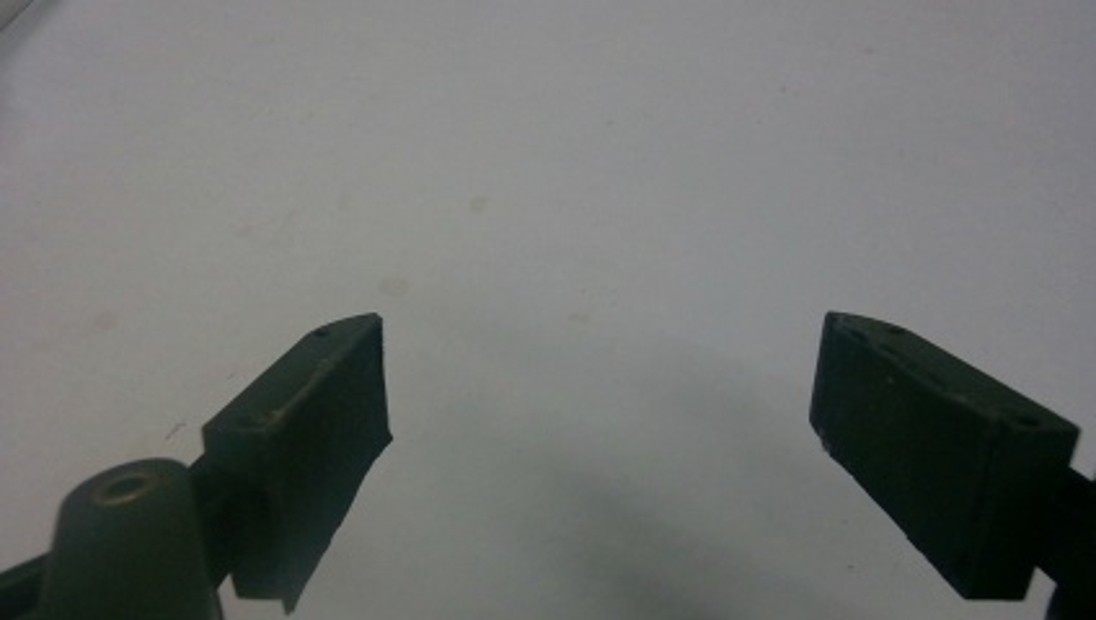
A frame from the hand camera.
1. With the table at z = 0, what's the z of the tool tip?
4.4 cm.
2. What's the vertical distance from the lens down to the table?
13.8 cm.
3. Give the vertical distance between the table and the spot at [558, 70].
0.0 cm.
